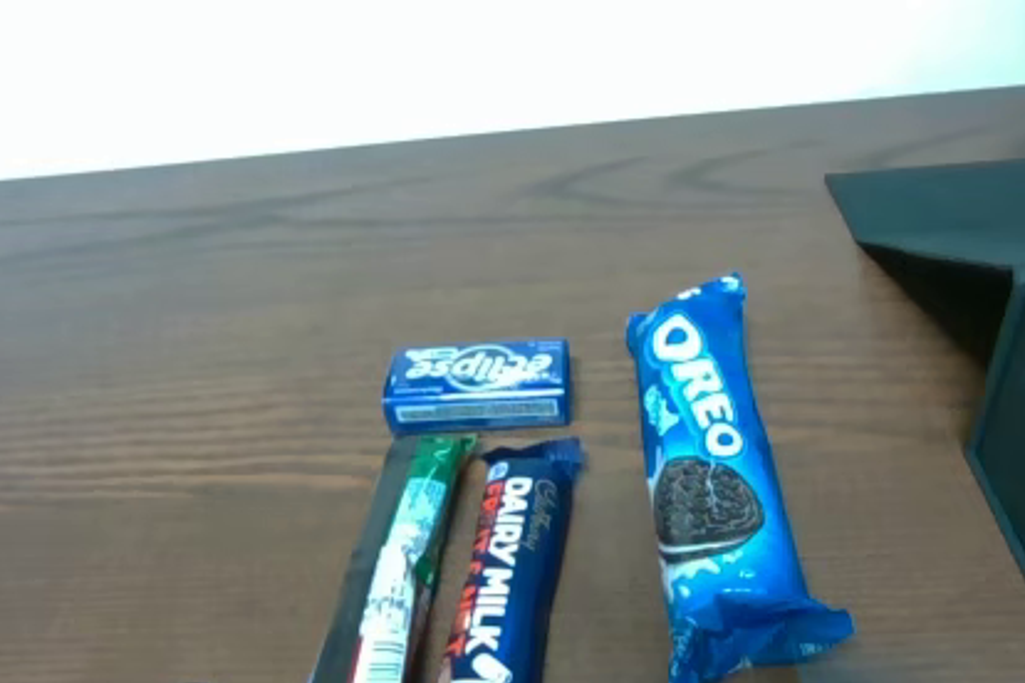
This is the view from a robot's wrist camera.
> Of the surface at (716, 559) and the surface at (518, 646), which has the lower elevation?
the surface at (518, 646)
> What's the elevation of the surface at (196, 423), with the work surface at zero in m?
~0.000 metres
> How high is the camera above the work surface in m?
~0.231 metres
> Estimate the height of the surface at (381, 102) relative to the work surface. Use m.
~0.022 metres
